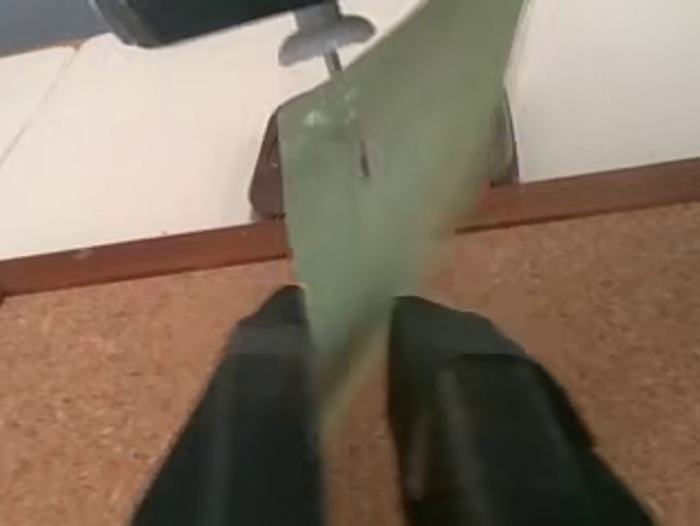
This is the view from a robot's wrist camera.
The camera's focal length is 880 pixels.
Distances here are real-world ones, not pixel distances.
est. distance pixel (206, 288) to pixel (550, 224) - 10 cm
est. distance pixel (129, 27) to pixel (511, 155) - 23 cm
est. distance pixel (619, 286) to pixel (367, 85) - 13 cm
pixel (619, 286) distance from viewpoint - 22 cm
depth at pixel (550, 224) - 24 cm
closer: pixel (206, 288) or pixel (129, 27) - pixel (129, 27)
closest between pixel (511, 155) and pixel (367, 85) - pixel (367, 85)
